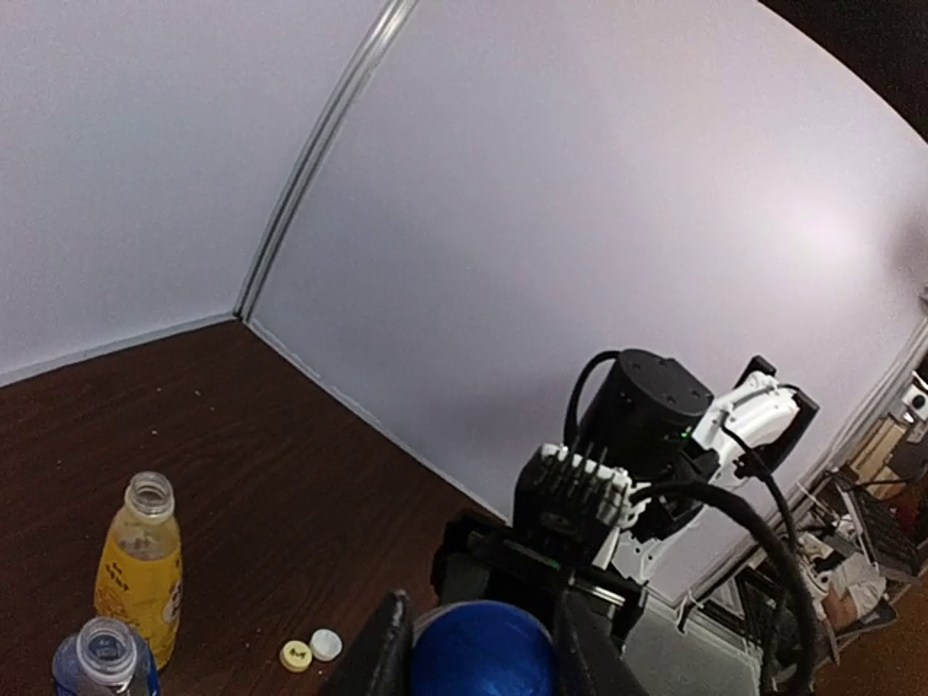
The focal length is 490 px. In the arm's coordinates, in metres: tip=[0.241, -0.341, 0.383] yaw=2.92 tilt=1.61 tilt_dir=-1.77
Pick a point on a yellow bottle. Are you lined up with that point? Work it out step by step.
Yellow bottle: at (137, 593)
Where the gripper would land if lowered straight down: (482, 615)
Offset right in the image ~ -0.121 m
Offset up in the image ~ 0.096 m
Image right, in the arm's axes = (cos(yaw), sin(yaw)) = (cos(2.92), sin(2.92)) = (-0.976, 0.220)
Image up, in the arm's axes = (-sin(yaw), cos(yaw)) = (-0.220, -0.976)
Move = offset right * image right + offset up * image up = -0.121 * (-0.976, 0.220) + 0.096 * (-0.220, -0.976) = (0.097, -0.120) m
New position = tip + move = (0.241, -0.341) + (0.097, -0.120) = (0.338, -0.461) m
Length of the move = sqrt(0.097**2 + (-0.120)**2) = 0.154 m
Lined up (within 0.02 m)? 0.154 >= 0.02, so no
